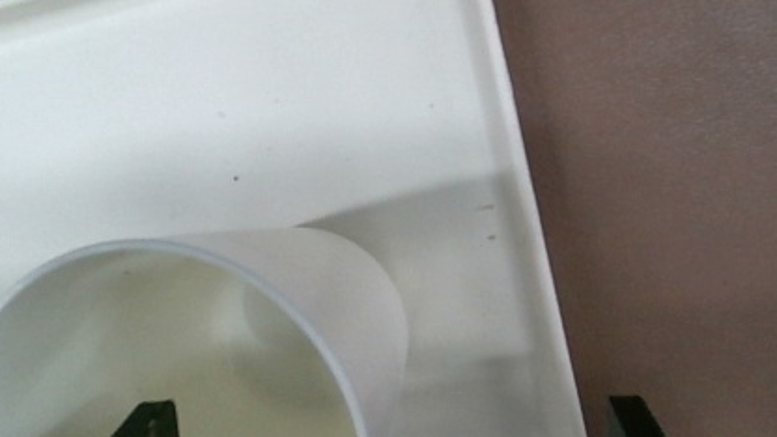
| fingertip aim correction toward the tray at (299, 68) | left: 2.7 cm, then up: 7.7 cm |
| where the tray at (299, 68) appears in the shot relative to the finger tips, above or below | above |
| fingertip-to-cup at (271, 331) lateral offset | left: 3.6 cm |
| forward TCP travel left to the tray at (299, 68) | 4.4 cm |
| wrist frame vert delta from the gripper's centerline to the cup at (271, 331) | up: 0.4 cm |
